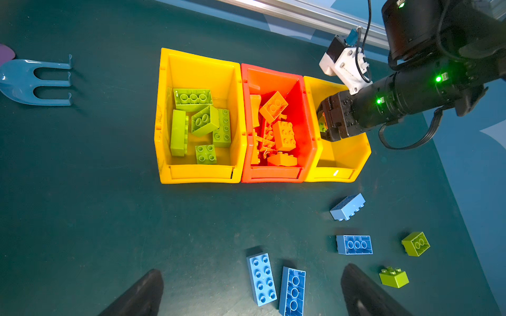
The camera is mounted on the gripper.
In which horizontal direction in the image should the gripper be moved to increase its clearance from the yellow bin at 187,70?
Answer: right
In the image, to move the red plastic bin at 264,81 to the lime green brick at 394,277, is the direction down or up?
Answer: down
Right or left — which way should the gripper go to line up with the lime green brick at 394,277?
Answer: right
Using the red plastic bin at 264,81 as the anchor, say whether the lime green lego at 180,117 is right or left of it in the image.
Answer: left
